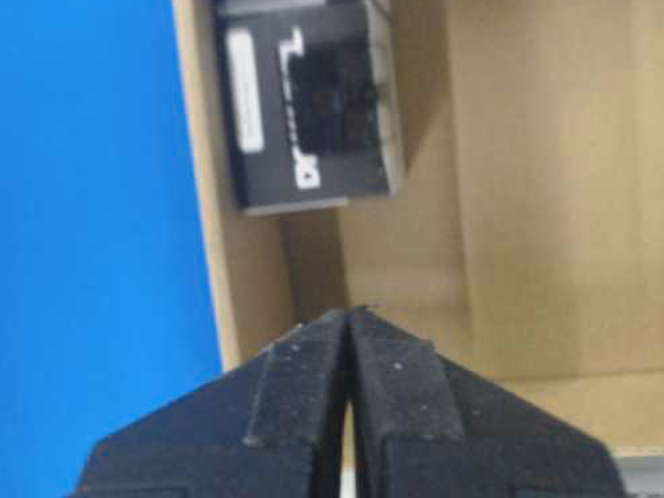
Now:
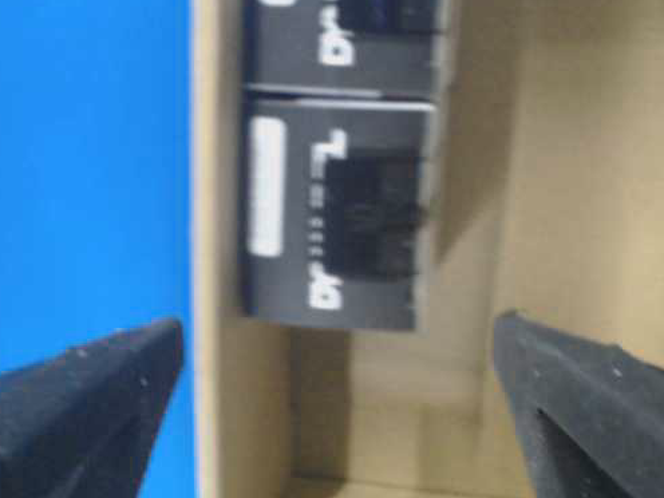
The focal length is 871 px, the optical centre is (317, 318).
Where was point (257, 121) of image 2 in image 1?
[230, 34]
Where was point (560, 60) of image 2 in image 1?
out of view
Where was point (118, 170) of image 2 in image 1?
[121, 135]
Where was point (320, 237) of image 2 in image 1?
[294, 124]
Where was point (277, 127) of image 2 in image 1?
[246, 35]
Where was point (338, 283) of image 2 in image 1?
[316, 161]
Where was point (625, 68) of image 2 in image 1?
out of view
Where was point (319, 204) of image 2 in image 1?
[289, 96]
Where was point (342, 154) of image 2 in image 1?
[301, 50]
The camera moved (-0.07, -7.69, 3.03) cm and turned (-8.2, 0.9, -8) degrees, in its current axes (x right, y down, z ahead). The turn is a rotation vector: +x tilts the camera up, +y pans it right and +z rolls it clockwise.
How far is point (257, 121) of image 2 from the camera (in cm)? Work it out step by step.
Same point in image 1: (230, 34)
Lens distortion: small
Corrected for the turn = (230, 34) rotated by (8.2, -0.9, 8) degrees = (262, -123)
Disparity in y = -123 - 121 = -244 px
Pixels from centre = -123 - 318 = -441 px
Depth = (focal length × move down - pixels from centre × move ahead) / disparity = (871 × (-7.69) - (-441) × 3.03) / (-244) = (-6697.99 - (-1336.23)) / (-244) = -5361.76 / (-244) = 22.0 cm
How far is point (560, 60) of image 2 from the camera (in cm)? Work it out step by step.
Same point in image 1: out of view, so can't triangulate
Estimated depth ≈ 24.5 cm
